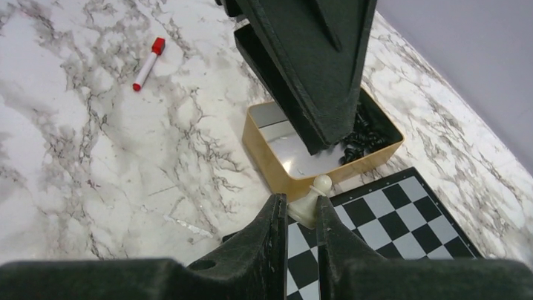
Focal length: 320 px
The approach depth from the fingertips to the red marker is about 29.8 centimeters.
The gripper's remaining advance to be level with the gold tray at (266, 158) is 16.0 centimeters.
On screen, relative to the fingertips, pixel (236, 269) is lower.
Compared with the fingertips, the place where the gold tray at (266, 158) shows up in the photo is higher.
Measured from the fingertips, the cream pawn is 0.9 centimeters away.
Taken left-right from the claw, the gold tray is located 4.9 centimeters to the left.
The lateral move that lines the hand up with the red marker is 21.9 centimeters to the left.
